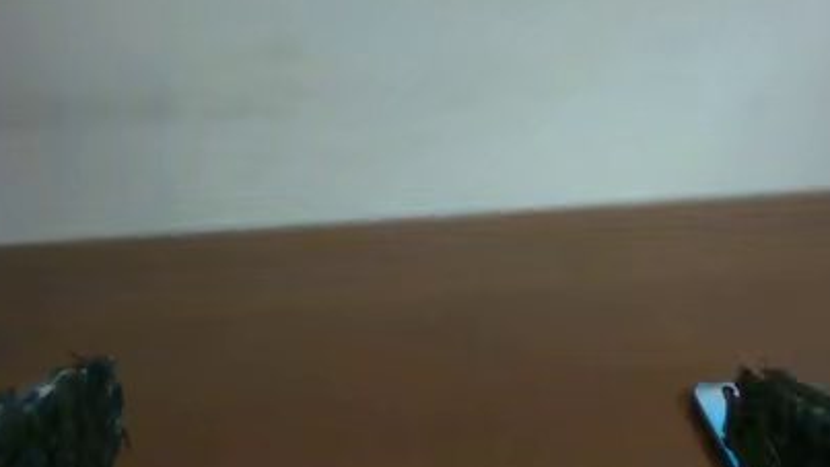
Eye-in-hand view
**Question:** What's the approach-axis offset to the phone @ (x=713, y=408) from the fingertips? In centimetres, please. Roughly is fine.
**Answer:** about 21 cm

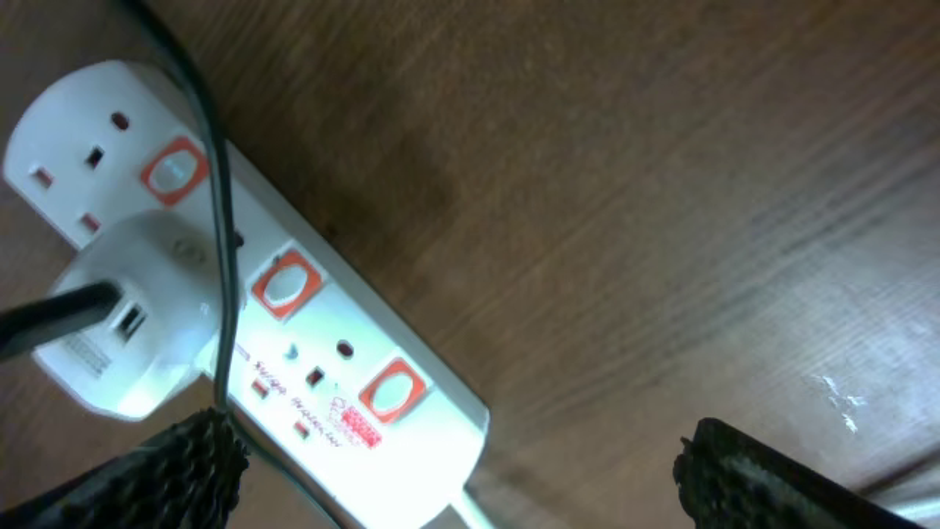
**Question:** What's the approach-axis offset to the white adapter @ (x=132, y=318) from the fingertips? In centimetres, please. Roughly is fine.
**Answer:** about 5 cm

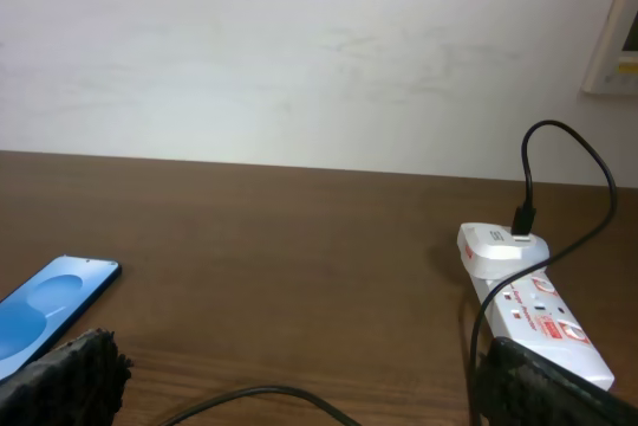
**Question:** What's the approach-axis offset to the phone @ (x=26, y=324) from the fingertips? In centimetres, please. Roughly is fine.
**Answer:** about 17 cm

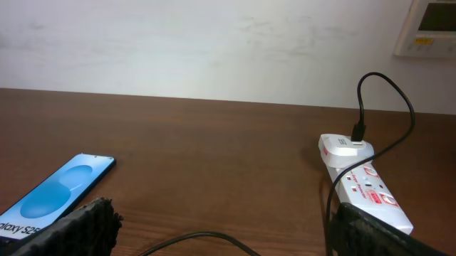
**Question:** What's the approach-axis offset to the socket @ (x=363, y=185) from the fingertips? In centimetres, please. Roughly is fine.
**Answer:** about 18 cm

